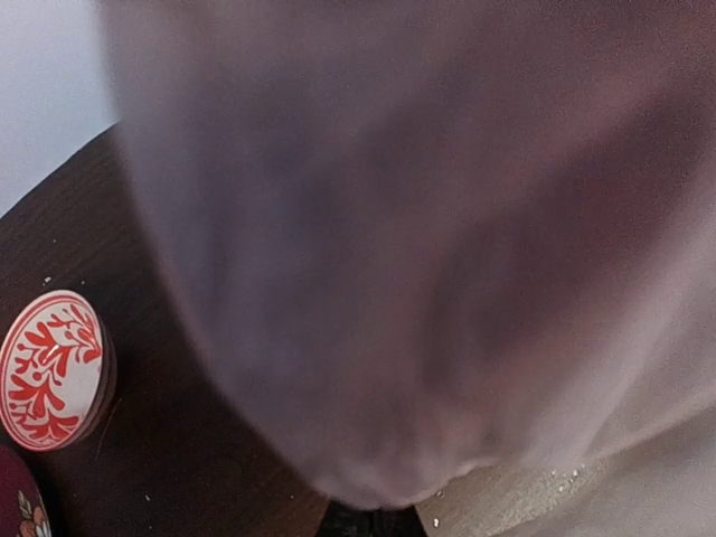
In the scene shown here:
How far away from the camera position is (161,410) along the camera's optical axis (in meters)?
0.23

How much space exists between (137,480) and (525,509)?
0.869ft

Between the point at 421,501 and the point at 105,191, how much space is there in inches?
16.12

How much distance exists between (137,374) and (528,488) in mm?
289

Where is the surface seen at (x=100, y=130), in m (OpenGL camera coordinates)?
(-0.347, 0.195, -0.377)

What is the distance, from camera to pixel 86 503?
192mm

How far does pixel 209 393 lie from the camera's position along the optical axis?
0.24m

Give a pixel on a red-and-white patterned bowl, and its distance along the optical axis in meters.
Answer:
[50, 369], 0.219 meters

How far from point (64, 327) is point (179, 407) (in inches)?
4.56

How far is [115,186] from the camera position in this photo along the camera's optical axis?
1.091ft

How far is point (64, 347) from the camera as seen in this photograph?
228 mm

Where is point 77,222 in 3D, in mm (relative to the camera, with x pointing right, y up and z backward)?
(-304, 61, -312)

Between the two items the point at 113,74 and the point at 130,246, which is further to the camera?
the point at 113,74

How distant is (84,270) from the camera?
0.28m

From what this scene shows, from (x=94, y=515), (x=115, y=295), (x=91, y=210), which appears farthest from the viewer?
(x=91, y=210)

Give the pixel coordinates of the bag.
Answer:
[425,224]

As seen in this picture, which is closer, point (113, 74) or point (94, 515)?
point (94, 515)

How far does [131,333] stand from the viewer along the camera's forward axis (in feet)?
0.84

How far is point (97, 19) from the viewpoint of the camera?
0.28 metres
